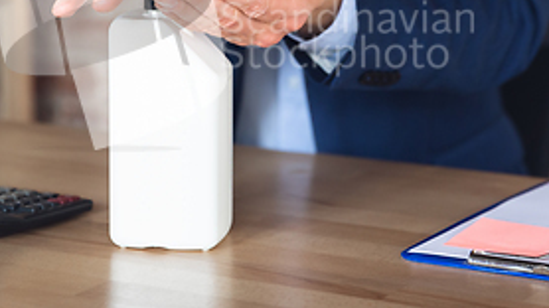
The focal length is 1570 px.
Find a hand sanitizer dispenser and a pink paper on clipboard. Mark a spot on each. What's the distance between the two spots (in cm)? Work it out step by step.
Hand sanitizer dispenser: at (168, 135), depth ≈ 106.8 cm
Pink paper on clipboard: at (510, 237), depth ≈ 110.8 cm
Difference across the image ≈ 25.2 cm
Depth difference = 110.8 - 106.8 = 4.0 cm
Straight-line distance = sqrt(difference across the image^2 + depth difference^2) = sqrt(25.2^2 + 4.0^2) = 25.5 cm
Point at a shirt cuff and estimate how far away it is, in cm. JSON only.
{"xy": [334, 32], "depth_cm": 133.9}
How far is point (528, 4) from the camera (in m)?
1.542
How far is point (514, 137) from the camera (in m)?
1.686
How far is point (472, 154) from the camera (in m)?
1.648
